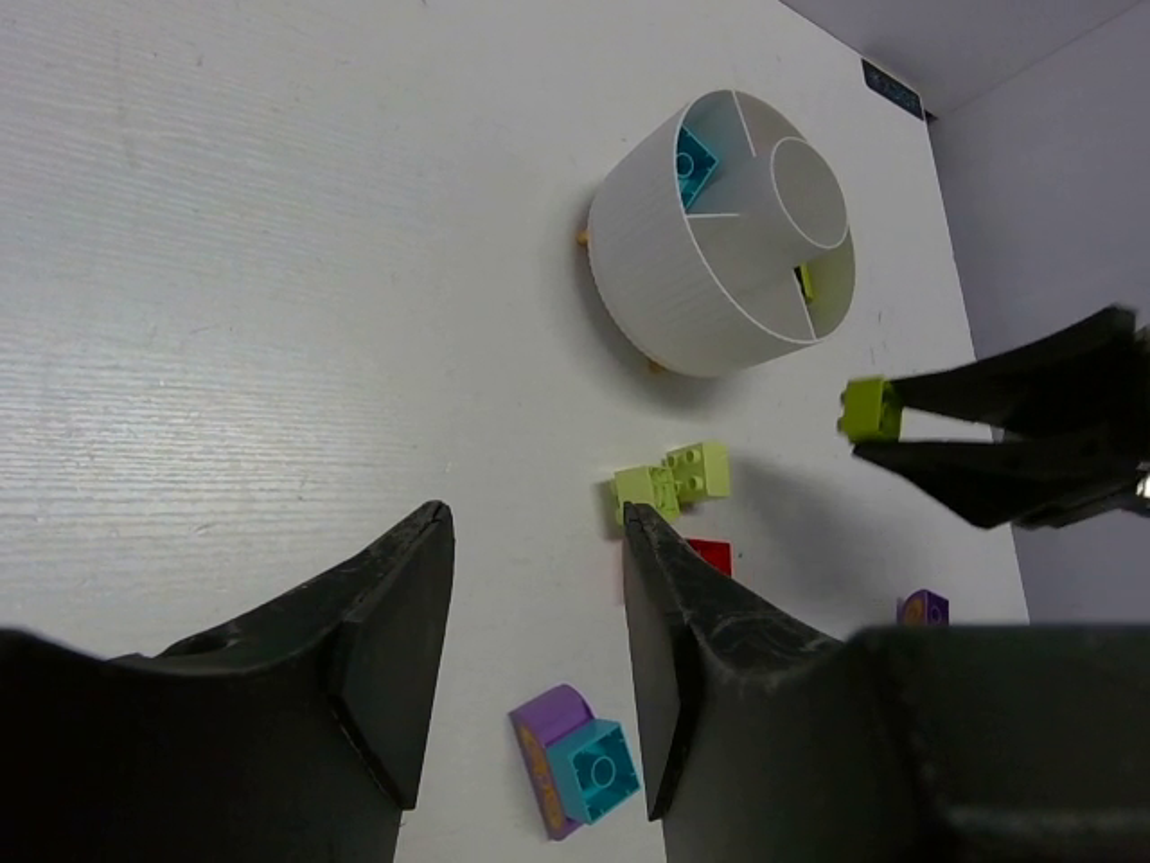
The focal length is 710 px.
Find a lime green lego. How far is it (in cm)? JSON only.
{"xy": [872, 412], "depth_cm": 37.3}
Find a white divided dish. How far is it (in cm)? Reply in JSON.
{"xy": [701, 288], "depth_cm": 34.8}
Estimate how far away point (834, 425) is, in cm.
53.4
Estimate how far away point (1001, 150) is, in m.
0.75
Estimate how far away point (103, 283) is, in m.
0.28
